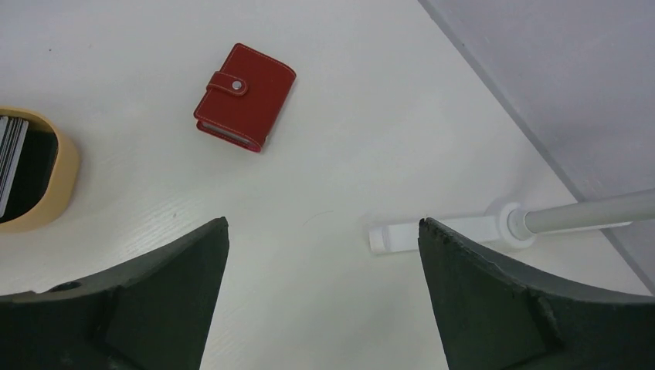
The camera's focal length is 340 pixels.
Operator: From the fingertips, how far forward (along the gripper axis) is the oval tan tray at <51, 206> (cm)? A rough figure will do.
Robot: About 8 cm
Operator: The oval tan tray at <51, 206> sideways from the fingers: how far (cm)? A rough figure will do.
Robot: Left by 23 cm
